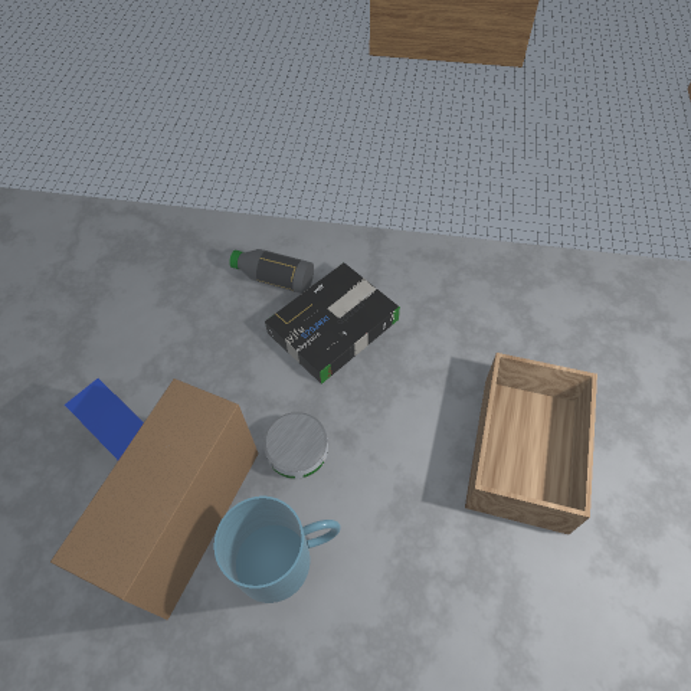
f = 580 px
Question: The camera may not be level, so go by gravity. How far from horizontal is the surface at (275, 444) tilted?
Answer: about 0 deg

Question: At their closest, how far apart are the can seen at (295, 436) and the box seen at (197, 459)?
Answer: about 11 millimeters

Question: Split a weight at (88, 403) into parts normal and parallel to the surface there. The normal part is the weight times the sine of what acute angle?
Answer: about 90 deg

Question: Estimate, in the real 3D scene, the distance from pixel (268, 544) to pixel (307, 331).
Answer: about 303 millimeters

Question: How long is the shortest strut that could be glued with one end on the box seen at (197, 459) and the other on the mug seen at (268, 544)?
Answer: about 35 millimeters

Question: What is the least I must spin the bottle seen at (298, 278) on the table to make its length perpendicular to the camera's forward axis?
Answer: about 19 deg

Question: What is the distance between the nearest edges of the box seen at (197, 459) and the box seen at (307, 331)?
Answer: about 136 millimeters

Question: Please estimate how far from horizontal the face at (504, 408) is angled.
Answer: about 0 deg

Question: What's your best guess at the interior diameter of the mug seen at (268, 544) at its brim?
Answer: about 92 millimeters

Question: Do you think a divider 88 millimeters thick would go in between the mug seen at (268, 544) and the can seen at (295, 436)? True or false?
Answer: false

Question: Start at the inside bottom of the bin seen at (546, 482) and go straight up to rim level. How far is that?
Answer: about 73 millimeters

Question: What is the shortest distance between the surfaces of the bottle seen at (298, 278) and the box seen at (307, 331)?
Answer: about 9 millimeters

